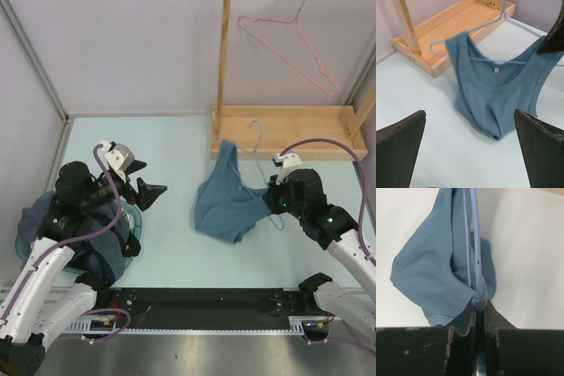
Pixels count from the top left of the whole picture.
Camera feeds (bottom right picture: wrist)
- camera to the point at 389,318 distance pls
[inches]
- 14.2 inches
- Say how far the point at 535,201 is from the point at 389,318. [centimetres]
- 42.0 centimetres
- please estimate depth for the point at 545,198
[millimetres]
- 321 millimetres
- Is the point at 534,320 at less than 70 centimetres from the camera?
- yes
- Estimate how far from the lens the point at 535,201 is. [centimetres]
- 32.4 centimetres
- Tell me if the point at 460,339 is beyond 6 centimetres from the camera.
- no
